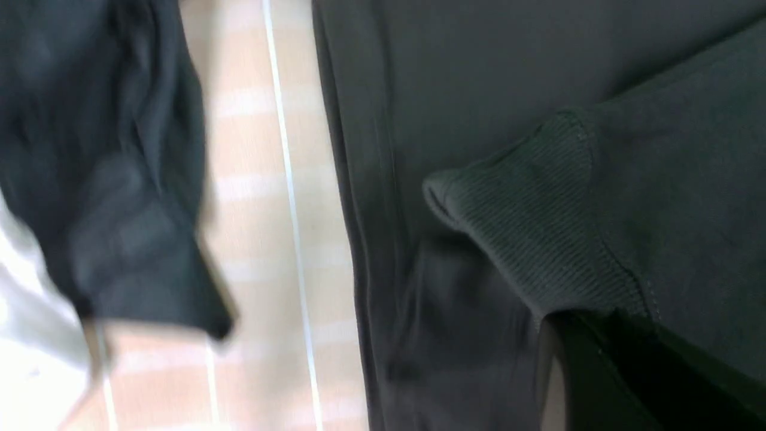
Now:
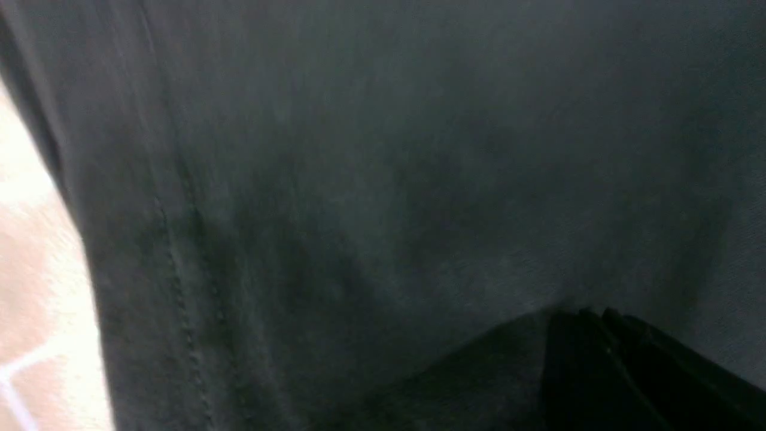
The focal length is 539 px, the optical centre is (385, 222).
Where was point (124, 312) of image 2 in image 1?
[355, 225]
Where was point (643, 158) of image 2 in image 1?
[643, 198]
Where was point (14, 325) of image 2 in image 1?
[299, 222]
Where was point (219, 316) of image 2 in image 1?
[399, 238]
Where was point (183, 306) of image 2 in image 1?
[383, 229]
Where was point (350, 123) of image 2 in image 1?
[485, 151]
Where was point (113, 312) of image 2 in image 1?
[349, 225]
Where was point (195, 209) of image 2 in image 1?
[398, 181]
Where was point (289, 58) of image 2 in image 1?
[461, 114]
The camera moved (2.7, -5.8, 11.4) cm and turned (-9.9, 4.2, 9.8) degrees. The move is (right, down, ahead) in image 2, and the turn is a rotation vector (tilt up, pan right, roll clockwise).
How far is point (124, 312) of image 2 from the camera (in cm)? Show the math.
Same point in image 1: (355, 225)
Lens distortion: small
Corrected for the turn = (355, 225) rotated by (9.9, -4.2, -9.8) degrees = (307, 140)
Shift in x = 307 - 124 = 183 px
Pixels from centre = 307 - 385 = -78 px
Depth = (focal length · move right - pixels from centre · move ahead) / shift = (539 · 2.7 - (-78) · 11.4) / 183 = (1455.3 - (-889.2)) / 183 = 2344.5 / 183 = 12.8 cm
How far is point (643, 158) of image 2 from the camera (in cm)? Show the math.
Same point in image 1: (643, 198)
Lens distortion: small
Corrected for the turn = (643, 198) rotated by (9.9, -4.2, -9.8) degrees = (587, 65)
Shift in y = 65 - 158 = -93 px
Pixels from centre = 65 - 222 = -157 px
Depth = (focal length · move down - pixels from centre · move ahead) / shift = (539 · (-5.8) - (-157) · 11.4) / (-93) = (-3126.2 - (-1789.8)) / (-93) = -1336.4 / (-93) = 14.4 cm
